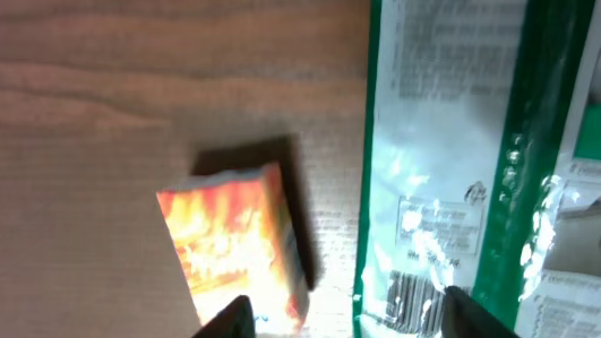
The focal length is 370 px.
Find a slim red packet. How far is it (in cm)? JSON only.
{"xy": [225, 213], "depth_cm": 15.0}
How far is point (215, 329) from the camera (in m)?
0.07
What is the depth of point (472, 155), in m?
0.14
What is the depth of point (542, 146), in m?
0.13
